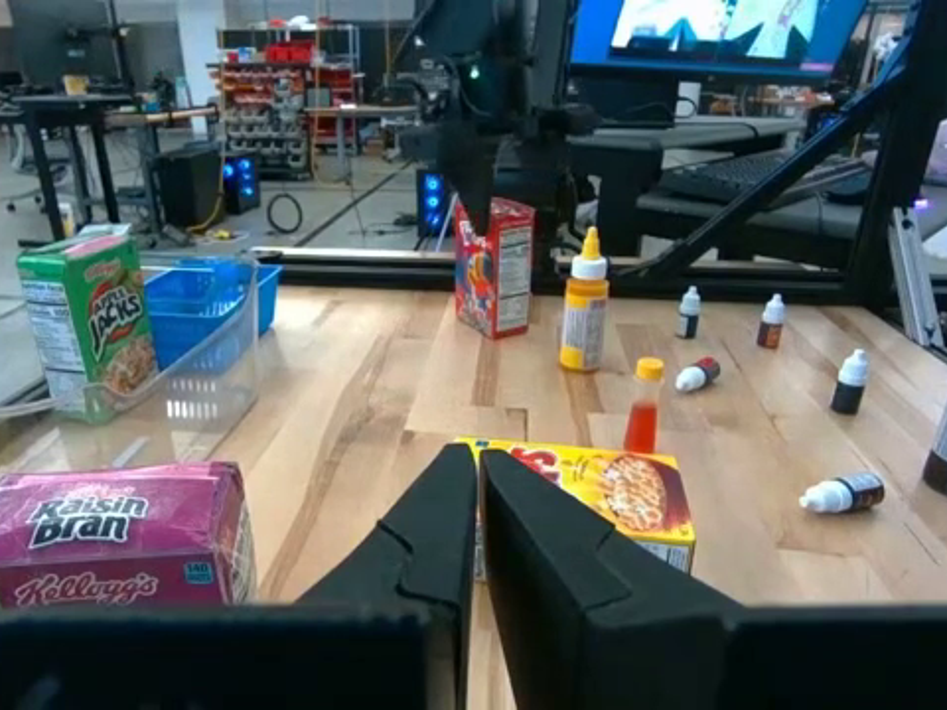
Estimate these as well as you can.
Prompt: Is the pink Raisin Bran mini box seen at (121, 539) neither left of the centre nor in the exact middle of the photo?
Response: no

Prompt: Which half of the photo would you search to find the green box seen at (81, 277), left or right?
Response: left

